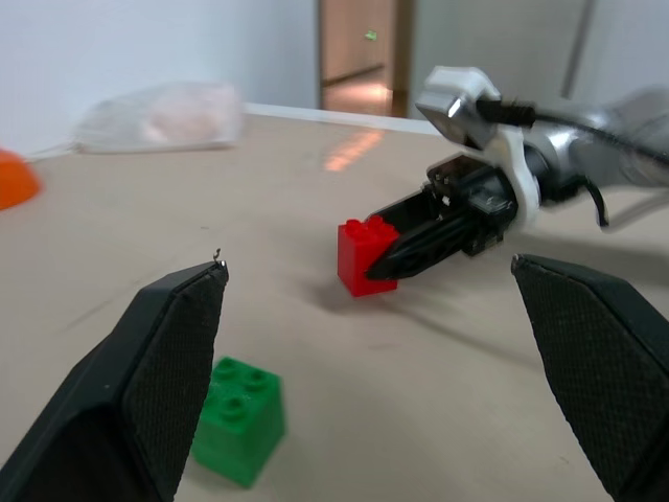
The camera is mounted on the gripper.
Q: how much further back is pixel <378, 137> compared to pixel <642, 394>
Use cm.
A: 57.8 cm
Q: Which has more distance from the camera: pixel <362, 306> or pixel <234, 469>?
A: pixel <362, 306>
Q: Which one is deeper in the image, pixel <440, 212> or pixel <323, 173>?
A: pixel <323, 173>
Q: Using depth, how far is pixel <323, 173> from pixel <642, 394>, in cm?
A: 46.1 cm
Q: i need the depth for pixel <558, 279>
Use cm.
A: 8.3 cm
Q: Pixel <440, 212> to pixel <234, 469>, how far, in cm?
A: 20.5 cm
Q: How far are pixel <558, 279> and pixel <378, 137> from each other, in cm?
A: 58.5 cm
